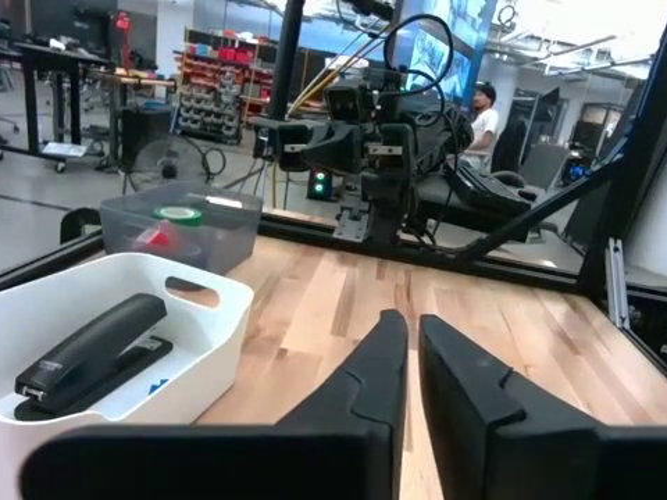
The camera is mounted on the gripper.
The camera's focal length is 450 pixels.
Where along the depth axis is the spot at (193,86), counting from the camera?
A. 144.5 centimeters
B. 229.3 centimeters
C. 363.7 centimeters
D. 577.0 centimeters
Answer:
C
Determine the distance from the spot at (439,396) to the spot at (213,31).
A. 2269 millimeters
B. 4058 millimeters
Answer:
B
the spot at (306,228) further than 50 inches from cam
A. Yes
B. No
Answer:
B
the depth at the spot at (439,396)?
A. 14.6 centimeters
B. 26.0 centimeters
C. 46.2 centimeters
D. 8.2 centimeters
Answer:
D
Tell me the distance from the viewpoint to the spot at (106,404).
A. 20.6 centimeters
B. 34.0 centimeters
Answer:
B
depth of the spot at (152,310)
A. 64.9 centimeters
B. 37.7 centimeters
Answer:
B
